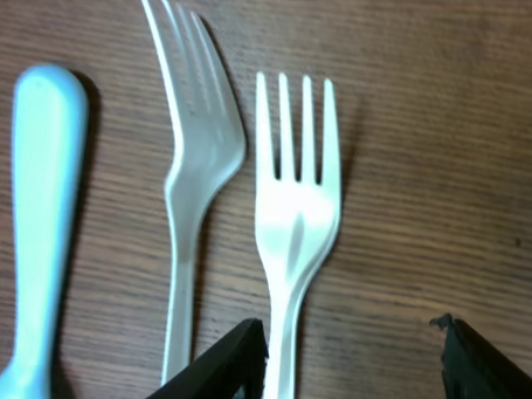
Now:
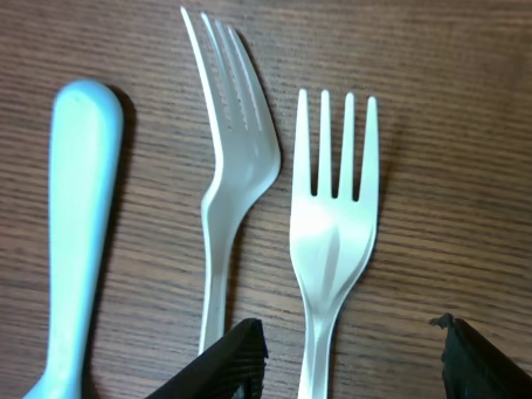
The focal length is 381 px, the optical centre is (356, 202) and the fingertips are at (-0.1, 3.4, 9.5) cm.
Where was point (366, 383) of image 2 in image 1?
[333, 364]
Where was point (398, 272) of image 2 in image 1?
[361, 254]
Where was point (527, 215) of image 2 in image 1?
[486, 198]
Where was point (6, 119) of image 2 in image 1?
out of view
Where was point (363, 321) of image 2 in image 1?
[328, 303]
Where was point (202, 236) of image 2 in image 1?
[168, 221]
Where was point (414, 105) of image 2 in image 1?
[376, 91]
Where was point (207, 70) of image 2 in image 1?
[167, 55]
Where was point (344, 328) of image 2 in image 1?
[310, 310]
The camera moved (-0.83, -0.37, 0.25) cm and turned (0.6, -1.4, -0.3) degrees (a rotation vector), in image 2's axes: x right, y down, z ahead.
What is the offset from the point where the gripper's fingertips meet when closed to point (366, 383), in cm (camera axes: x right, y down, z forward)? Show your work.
In image 1: (333, 364)
Lens distortion: small
With the camera's turn undone = (333, 364) rotated by (-0.6, 1.4, 0.3) degrees = (341, 368)
Shift in x = 341 − 366 = -25 px
Pixels from centre = 341 − 356 = -15 px
Depth = (focal length × move right − pixels from centre × move ahead) ÷ shift = (381 × (-0.83) − (-15) × 0.25) ÷ (-25) = (-316.23 − (-3.75)) ÷ (-25) = -312.48 ÷ (-25) = 12.5 cm
Right of the camera = (x − centre x) × depth ÷ focal length = (366 − 356) × 12.5 ÷ 381 = 0.3 cm
Down from the camera = (y − centre y) × depth ÷ focal length = (383 − 202) × 12.5 ÷ 381 = 5.9 cm
Offset = (right, down, depth) − fingertips = (0.3, 5.9, 12.5) − (-0.1, 3.4, 9.5) = (0.4, 2.5, 3.0) cm
Between the fingers? no
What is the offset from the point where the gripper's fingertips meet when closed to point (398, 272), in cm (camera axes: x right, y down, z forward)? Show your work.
In image 1: (361, 254)
Lens distortion: small
With the camera's turn undone = (361, 254) rotated by (-0.6, 1.4, 0.3) degrees = (370, 258)
Shift in x = 370 − 398 = -28 px
Pixels from centre = 370 − 356 = 14 px
Depth = (focal length × move right − pixels from centre × move ahead) ÷ shift = (381 × (-0.83) − 14 × 0.25) ÷ (-28) = (-316.23 − 3.5) ÷ (-28) = -319.73 ÷ (-28) = 11.4 cm
Right of the camera = (x − centre x) × depth ÷ focal length = (398 − 356) × 11.4 ÷ 381 = 1.3 cm
Down from the camera = (y − centre y) × depth ÷ focal length = (272 − 202) × 11.4 ÷ 381 = 2.1 cm
Offset = (right, down, depth) − fingertips = (1.3, 2.1, 11.4) − (-0.1, 3.4, 9.5) = (1.4, -1.3, 1.9) cm
Between the fingers? no
